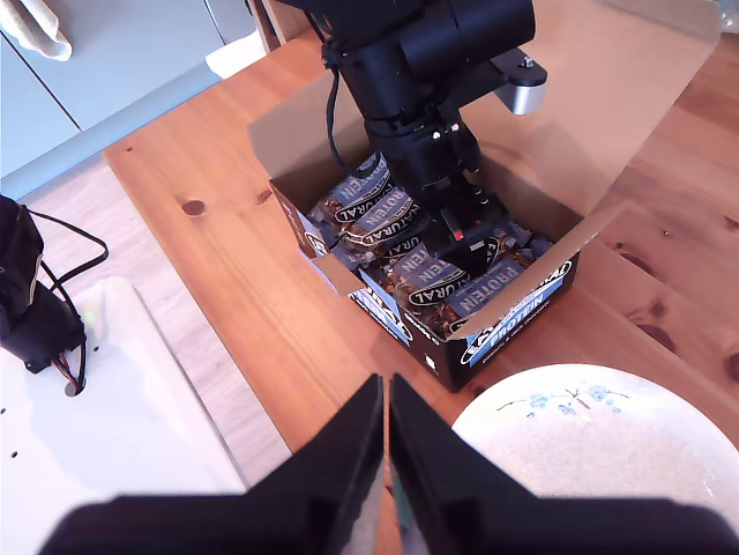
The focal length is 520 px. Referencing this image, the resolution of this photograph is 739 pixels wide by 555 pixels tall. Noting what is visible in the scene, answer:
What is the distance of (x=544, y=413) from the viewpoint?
37.7 centimetres

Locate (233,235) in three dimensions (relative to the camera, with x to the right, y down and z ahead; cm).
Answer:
(-15.6, -4.9, 56.9)

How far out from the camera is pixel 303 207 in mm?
519

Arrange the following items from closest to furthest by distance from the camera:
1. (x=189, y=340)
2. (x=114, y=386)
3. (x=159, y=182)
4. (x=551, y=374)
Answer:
1. (x=551, y=374)
2. (x=114, y=386)
3. (x=159, y=182)
4. (x=189, y=340)

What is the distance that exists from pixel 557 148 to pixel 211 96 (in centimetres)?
53.0

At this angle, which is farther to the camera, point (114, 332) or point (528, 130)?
point (114, 332)

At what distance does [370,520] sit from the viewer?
0.10m

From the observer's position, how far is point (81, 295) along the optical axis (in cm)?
54.2

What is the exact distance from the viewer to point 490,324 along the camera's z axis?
0.31 m

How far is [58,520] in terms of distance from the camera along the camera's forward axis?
40.6cm

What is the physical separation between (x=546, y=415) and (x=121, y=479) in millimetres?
333

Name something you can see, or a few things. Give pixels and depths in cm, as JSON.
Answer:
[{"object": "table", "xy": [231, 267], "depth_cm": 54.2}, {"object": "plate", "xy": [601, 428], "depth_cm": 36.6}]

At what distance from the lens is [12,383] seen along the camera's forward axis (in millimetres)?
491

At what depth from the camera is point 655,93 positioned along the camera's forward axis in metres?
0.36

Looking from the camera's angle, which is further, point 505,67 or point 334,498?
point 505,67

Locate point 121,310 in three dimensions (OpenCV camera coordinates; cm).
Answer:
(-25.4, 3.0, 52.1)

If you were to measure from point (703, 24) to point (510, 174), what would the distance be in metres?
0.16

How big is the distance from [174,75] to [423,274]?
6.888 feet
